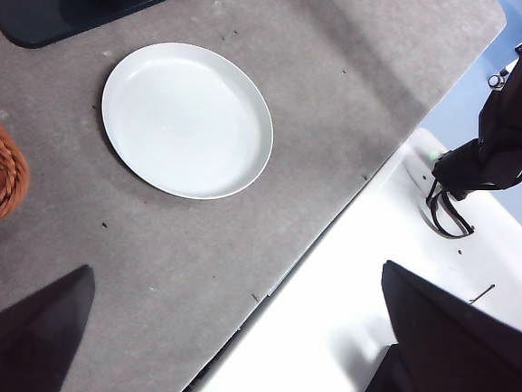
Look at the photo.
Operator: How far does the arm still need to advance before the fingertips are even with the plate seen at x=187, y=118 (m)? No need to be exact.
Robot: That'd be 0.34 meters.
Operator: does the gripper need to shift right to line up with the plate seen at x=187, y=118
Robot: No.
